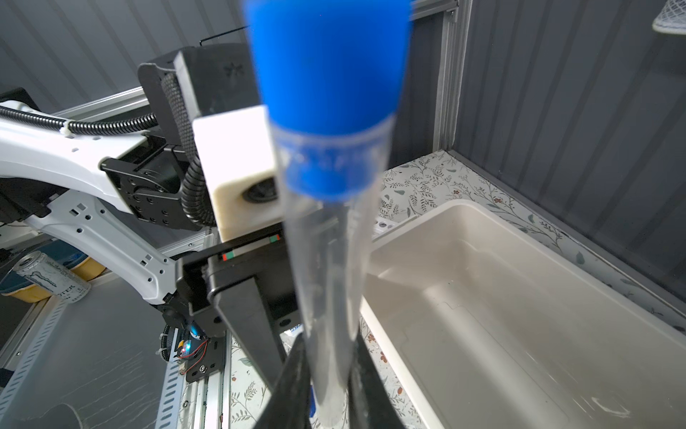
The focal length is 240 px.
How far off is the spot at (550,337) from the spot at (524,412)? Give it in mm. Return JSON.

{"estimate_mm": 100}

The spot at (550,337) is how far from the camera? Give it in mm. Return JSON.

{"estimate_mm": 323}

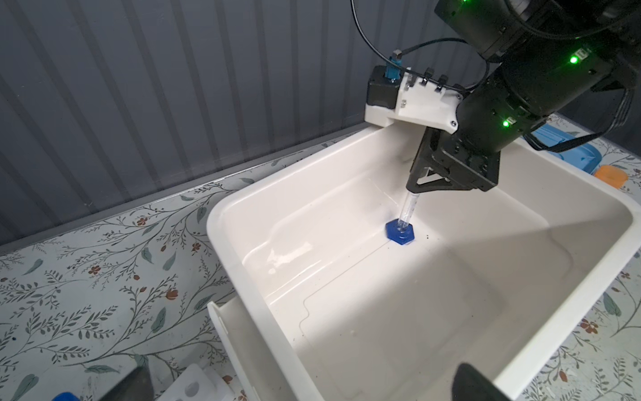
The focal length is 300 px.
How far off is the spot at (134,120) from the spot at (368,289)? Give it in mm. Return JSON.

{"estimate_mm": 419}

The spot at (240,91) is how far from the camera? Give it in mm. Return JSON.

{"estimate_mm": 511}

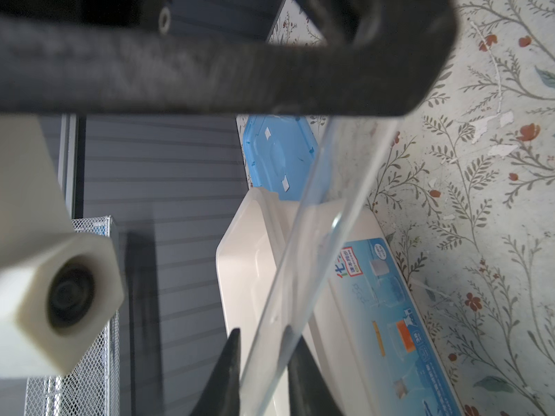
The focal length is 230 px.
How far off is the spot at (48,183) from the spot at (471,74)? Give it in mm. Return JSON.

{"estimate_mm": 310}

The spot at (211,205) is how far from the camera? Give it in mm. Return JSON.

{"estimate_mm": 683}

